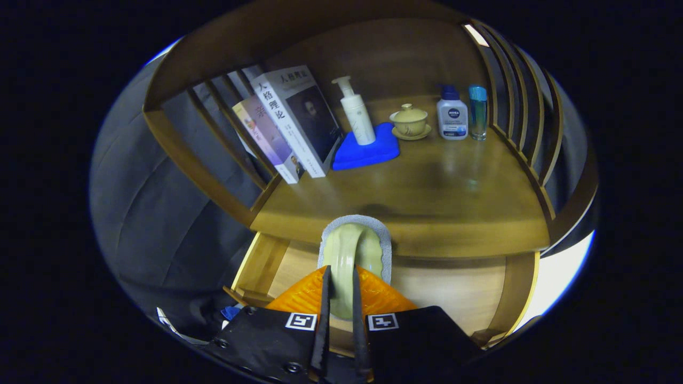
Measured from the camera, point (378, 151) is 316 millimetres away.
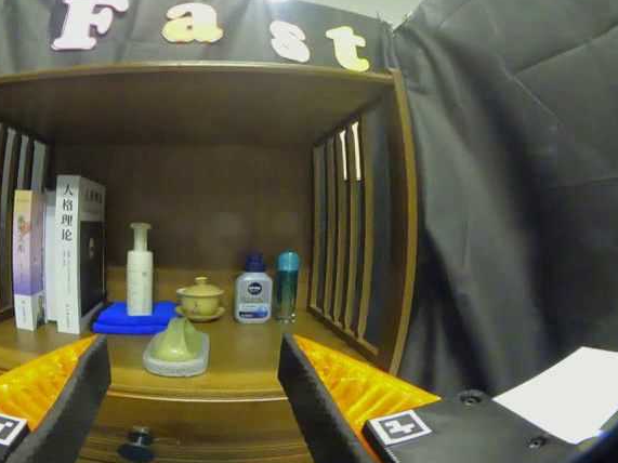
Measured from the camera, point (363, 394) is 105 millimetres away.
